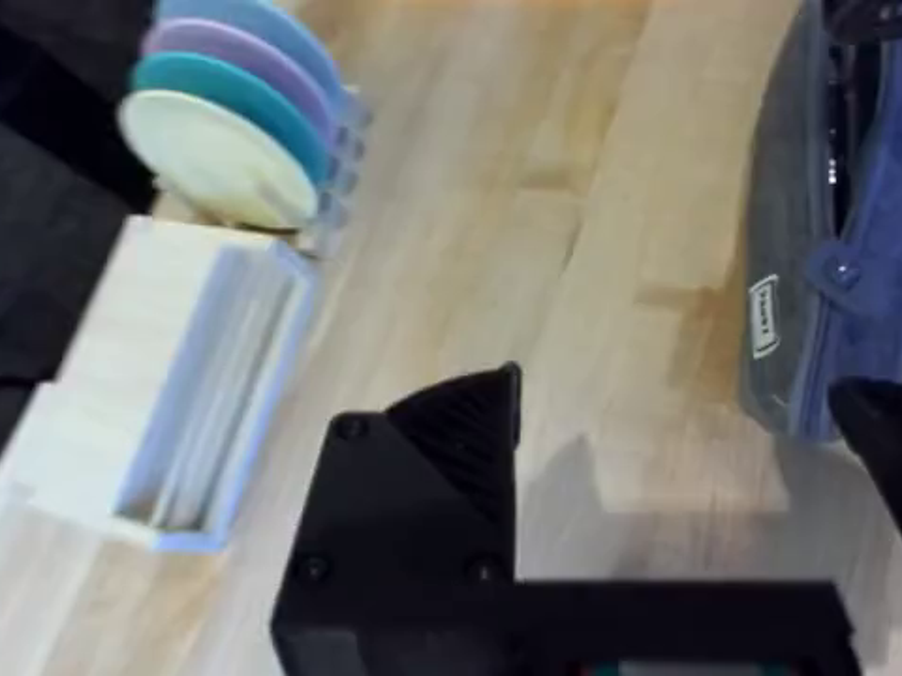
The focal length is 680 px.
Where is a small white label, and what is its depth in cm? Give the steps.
Position in the image: (763, 291)
Edges: (762, 281), (765, 356)
Size in pixels = sqrt((765 - 762)^2 + (356 - 281)^2) = 75 px
Real size ≈ 3.6 cm
Distance from the camera = focal length * real size / size in pixels = 680 * 3.6 / 75 = 32.6 cm
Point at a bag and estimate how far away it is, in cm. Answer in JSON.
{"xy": [839, 213], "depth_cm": 28.3}
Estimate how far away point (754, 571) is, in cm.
32.8
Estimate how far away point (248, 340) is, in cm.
42.4
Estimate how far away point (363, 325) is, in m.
0.431
